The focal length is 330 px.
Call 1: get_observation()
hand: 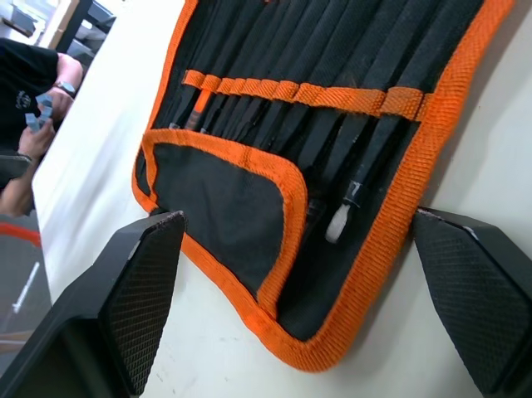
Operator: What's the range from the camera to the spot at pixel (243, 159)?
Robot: 5.6 in
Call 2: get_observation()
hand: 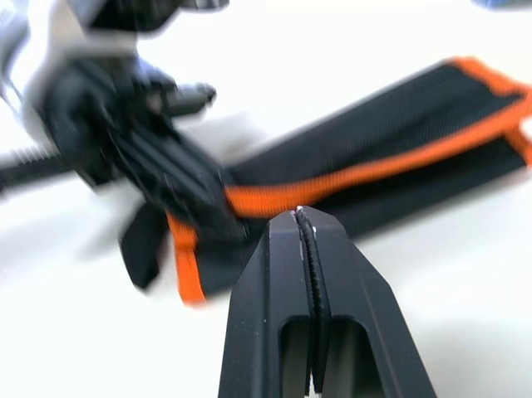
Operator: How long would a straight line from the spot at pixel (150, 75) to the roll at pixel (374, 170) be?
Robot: 4.4 in
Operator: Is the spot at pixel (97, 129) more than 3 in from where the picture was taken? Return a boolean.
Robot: True
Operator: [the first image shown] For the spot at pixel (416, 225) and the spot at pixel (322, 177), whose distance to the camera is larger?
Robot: The spot at pixel (322, 177)
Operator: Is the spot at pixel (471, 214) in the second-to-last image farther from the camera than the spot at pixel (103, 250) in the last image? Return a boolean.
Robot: False
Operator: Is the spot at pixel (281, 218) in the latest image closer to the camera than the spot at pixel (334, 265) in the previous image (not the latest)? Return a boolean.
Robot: True
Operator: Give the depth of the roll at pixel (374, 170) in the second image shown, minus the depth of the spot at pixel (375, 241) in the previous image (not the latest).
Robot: 1.8 in
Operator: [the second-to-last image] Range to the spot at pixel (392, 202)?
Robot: 3.9 in
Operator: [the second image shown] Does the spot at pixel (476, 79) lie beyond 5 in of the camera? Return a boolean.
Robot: True
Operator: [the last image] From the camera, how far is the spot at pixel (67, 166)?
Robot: 5.6 in
